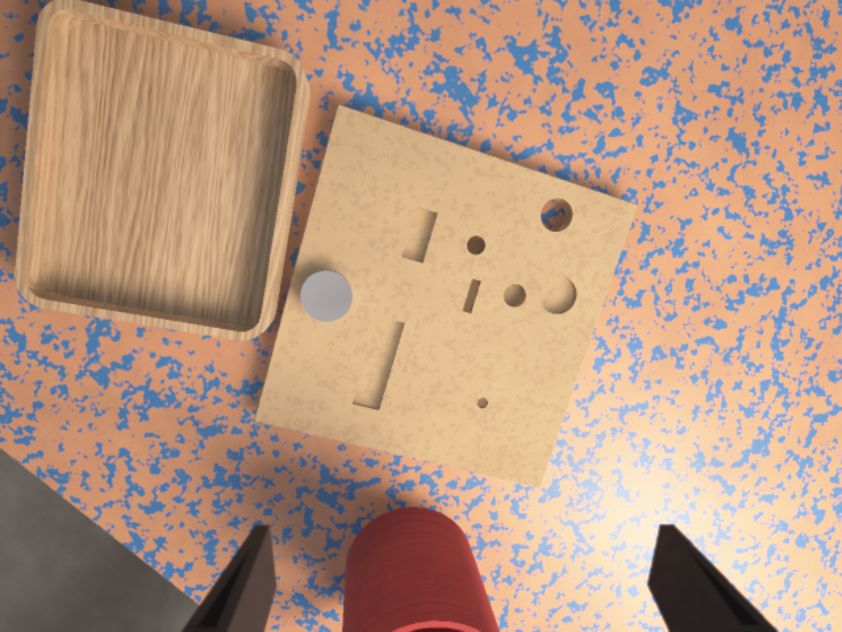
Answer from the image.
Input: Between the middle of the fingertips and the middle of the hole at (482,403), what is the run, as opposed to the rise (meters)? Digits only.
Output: 0.064
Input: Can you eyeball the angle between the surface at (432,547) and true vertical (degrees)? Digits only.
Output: 0
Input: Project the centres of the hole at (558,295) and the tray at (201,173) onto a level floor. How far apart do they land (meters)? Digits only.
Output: 0.219
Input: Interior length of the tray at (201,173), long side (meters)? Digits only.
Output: 0.138
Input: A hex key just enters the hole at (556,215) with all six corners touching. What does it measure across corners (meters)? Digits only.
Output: 0.019
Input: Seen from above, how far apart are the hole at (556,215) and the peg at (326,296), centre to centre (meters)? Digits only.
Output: 0.136
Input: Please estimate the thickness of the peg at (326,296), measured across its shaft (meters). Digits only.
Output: 0.028
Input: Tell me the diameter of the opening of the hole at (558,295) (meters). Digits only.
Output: 0.022
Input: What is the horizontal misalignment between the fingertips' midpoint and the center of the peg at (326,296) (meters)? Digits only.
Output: 0.046
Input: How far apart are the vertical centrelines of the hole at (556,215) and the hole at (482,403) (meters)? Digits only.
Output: 0.116
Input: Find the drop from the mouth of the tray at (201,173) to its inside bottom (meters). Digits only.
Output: 0.016
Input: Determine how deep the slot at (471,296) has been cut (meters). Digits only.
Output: 0.005
